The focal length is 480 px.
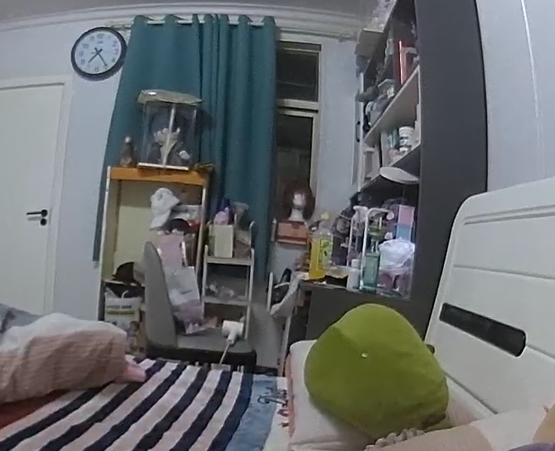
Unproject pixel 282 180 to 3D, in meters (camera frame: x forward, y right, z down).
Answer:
(3.218, 0.043, -0.298)

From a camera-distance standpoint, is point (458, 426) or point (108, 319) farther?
point (108, 319)

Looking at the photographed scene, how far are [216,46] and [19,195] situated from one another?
1774 mm

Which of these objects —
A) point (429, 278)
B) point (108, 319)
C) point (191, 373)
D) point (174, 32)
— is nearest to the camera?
point (191, 373)

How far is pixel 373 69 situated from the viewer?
2.59 m

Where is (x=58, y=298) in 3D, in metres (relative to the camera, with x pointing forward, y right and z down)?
(3.084, -1.519, 0.490)

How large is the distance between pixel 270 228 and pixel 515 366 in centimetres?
226.7

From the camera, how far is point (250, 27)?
3160 mm

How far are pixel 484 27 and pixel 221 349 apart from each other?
65.03 inches

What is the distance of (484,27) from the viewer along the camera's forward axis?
61.76 inches

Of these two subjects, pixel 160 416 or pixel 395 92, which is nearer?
pixel 160 416

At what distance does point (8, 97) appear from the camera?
3205 millimetres

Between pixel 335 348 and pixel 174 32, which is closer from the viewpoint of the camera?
pixel 335 348

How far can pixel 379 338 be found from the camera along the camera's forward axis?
2.972 ft

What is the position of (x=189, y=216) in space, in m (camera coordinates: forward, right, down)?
(2.891, -0.526, -0.055)

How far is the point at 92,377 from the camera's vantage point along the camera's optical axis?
1.02 metres

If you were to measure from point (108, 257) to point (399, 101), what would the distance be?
6.665 feet

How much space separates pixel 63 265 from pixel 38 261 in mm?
198

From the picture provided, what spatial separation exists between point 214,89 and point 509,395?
2659 mm

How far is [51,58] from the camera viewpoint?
3.22 m

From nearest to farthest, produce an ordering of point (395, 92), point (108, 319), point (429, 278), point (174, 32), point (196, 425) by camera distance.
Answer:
1. point (196, 425)
2. point (429, 278)
3. point (395, 92)
4. point (108, 319)
5. point (174, 32)

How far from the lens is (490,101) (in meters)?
1.55

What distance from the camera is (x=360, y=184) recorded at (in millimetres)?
2823
